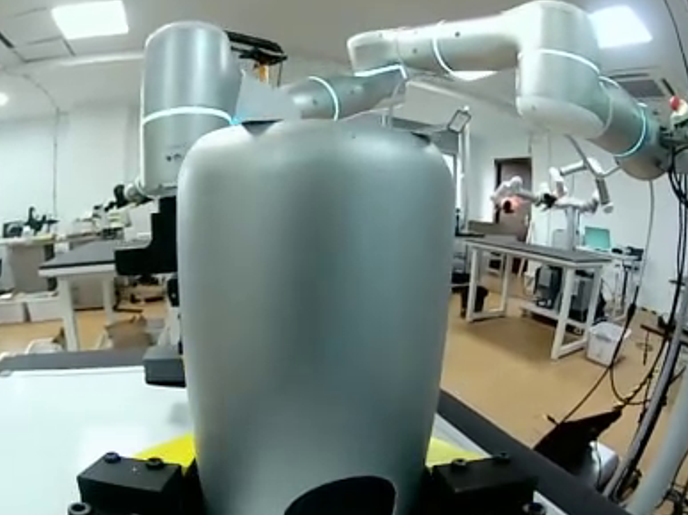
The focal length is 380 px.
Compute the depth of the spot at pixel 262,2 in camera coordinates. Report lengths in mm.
2444 mm.
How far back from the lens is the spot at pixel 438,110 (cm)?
539.6 cm.
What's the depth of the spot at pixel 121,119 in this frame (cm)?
414.8 cm.
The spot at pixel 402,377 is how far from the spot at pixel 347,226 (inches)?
1.2 in.
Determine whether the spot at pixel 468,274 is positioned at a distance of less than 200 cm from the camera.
No.
